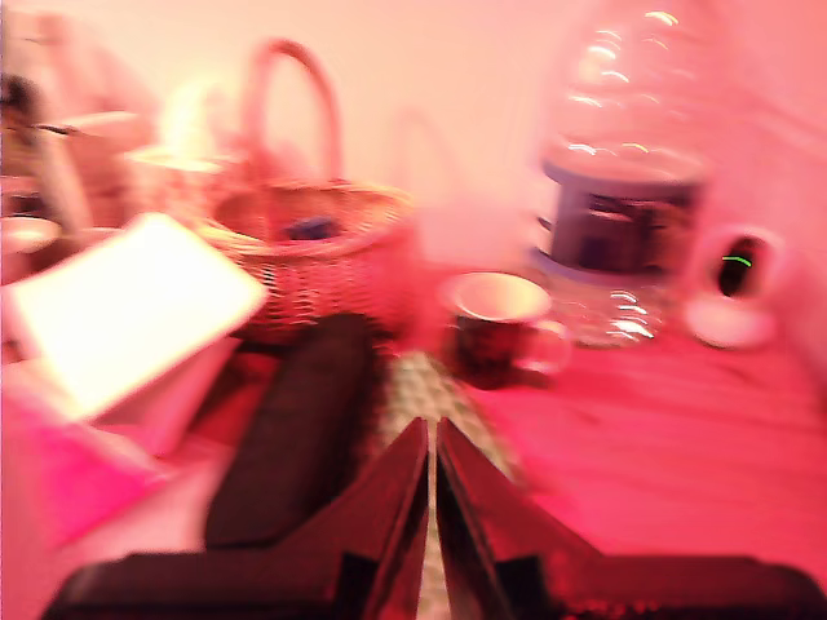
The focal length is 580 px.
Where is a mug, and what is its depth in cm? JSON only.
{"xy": [504, 332], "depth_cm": 47.9}
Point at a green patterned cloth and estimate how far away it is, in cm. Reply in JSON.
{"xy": [420, 390], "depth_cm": 43.6}
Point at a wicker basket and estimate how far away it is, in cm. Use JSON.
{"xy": [357, 270], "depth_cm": 50.1}
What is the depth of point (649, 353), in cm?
57.7
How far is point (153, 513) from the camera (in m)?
0.391
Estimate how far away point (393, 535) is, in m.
0.083
